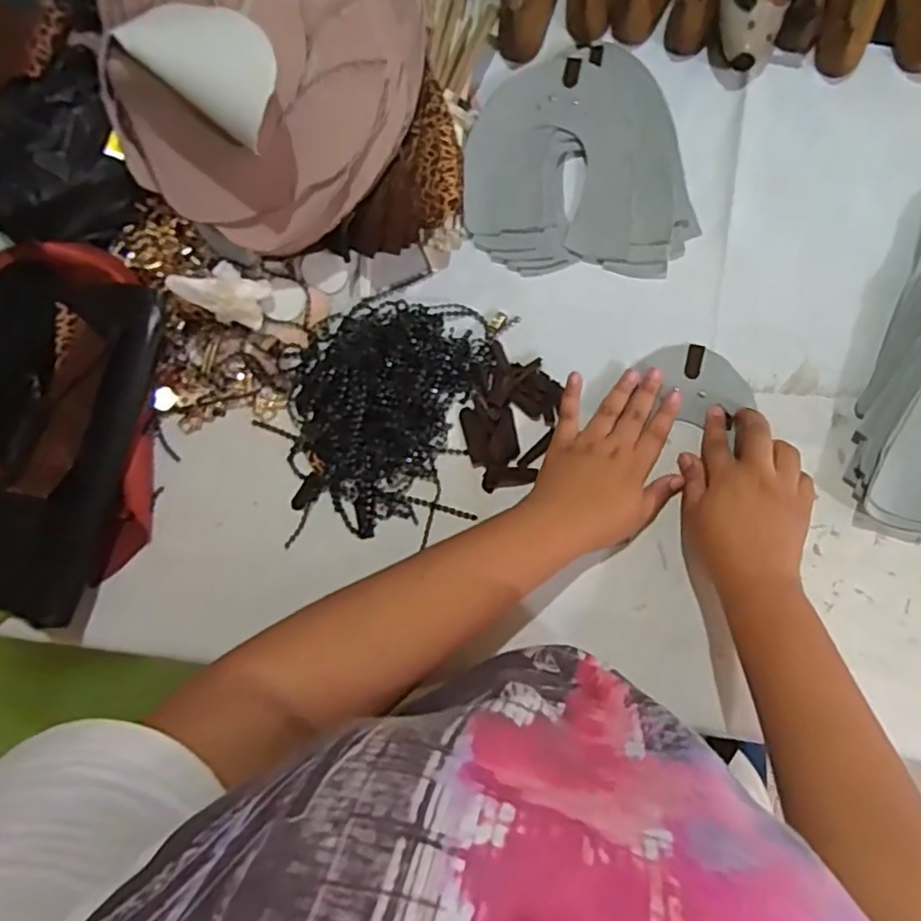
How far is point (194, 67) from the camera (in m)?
0.379
